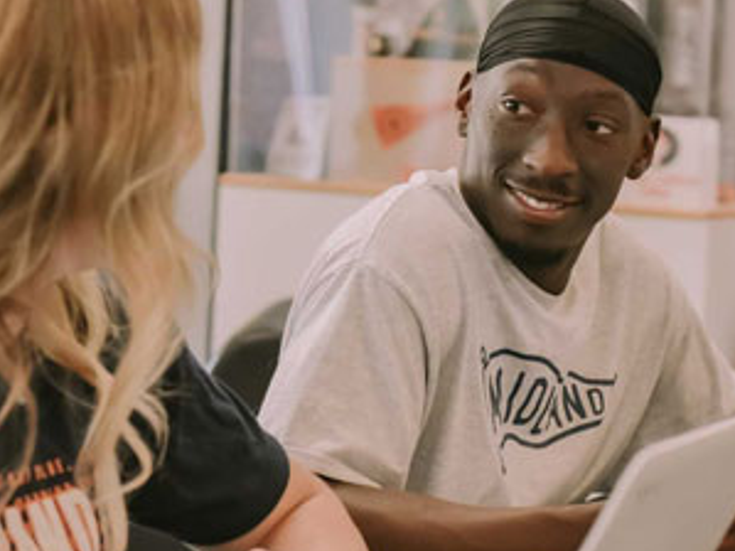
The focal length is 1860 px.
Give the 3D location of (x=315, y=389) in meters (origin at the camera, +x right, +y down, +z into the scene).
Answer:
(-0.04, 0.10, 1.56)

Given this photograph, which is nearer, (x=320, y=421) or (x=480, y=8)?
(x=320, y=421)

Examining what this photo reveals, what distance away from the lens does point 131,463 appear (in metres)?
1.31

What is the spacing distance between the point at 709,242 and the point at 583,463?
2656 mm

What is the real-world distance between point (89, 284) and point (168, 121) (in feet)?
0.71

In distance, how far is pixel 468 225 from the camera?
1732 mm

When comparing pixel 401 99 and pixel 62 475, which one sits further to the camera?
pixel 401 99

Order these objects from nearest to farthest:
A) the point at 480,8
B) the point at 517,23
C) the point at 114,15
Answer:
the point at 114,15 → the point at 517,23 → the point at 480,8

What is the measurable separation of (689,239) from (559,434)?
266cm

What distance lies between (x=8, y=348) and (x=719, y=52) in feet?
19.8

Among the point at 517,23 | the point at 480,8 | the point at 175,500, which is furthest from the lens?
the point at 480,8

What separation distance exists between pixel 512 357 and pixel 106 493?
0.59m

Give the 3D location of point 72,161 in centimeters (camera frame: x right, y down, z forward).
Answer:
(-17, -7, 107)

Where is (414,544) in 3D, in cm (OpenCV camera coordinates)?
(4, 22, 149)

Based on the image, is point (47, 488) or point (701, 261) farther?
point (701, 261)

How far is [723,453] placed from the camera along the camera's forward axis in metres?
1.13

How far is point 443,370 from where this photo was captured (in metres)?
1.67

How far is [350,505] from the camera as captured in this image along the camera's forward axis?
152 centimetres

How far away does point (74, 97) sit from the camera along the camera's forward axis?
1067 mm

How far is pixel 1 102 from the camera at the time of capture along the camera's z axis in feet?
3.44

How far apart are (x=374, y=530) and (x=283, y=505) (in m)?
0.12

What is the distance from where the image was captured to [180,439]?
1.34 meters

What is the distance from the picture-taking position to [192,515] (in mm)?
1367
